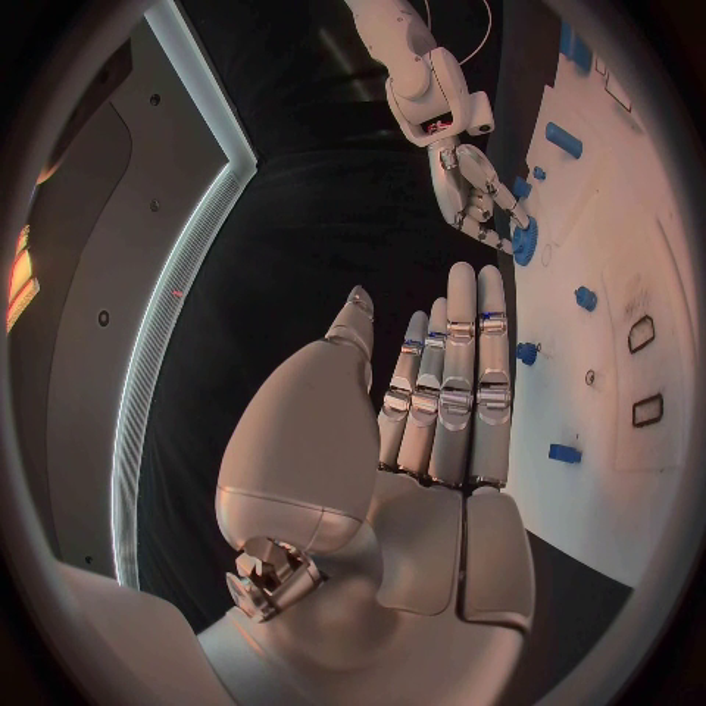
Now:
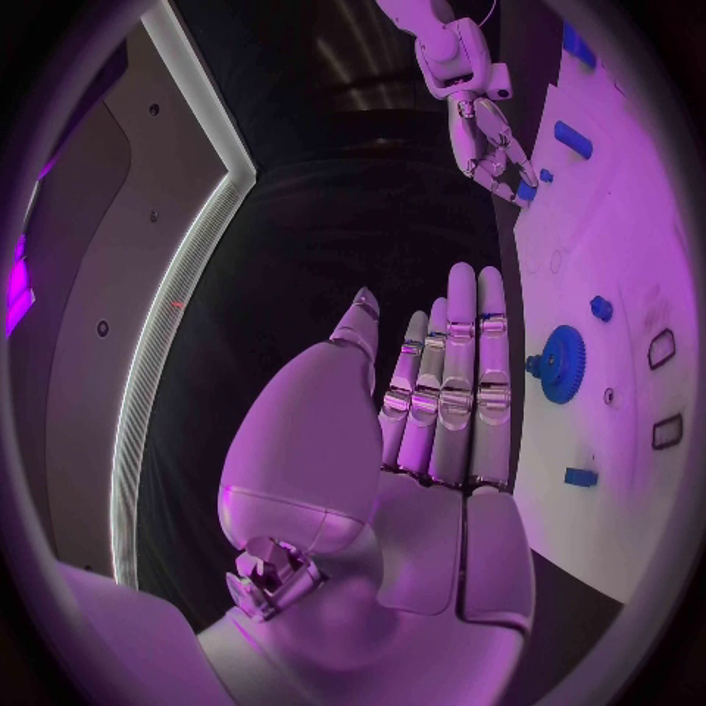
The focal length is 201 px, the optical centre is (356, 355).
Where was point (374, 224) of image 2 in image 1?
[374, 215]
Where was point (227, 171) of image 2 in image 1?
[228, 160]
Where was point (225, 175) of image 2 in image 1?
[226, 164]
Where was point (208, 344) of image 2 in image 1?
[209, 333]
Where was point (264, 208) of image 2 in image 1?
[264, 198]
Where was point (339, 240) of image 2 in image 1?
[339, 231]
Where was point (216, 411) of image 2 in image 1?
[218, 398]
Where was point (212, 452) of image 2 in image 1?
[213, 439]
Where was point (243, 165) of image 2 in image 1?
[244, 154]
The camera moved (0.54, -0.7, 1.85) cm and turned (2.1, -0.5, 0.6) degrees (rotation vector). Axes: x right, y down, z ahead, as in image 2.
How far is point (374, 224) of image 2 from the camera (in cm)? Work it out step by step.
In image 1: (374, 215)
Lens distortion: too large to triangulate
Estimated depth ≈ 73.4 cm
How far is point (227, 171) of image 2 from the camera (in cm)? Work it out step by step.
In image 1: (228, 160)
Lens distortion: too large to triangulate
Estimated depth ≈ 97.6 cm
